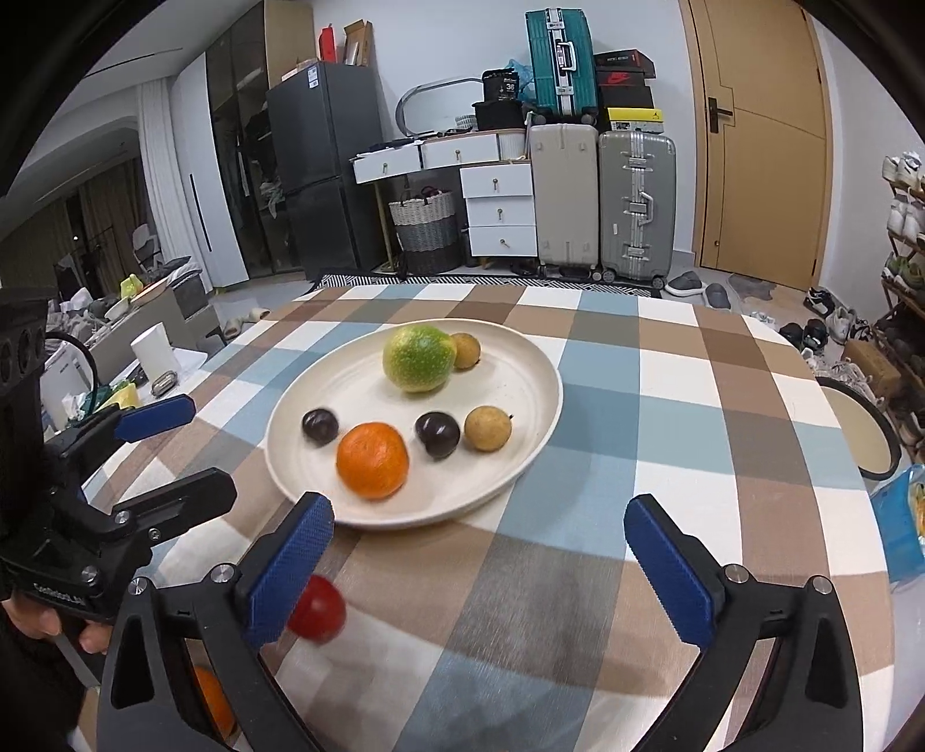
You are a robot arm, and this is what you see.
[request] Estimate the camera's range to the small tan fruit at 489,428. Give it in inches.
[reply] 7.7 in
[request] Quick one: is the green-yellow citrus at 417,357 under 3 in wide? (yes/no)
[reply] yes
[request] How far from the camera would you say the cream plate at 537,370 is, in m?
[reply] 0.243 m
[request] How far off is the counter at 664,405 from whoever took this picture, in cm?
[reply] 22.5 cm
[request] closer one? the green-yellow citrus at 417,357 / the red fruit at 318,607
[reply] the red fruit
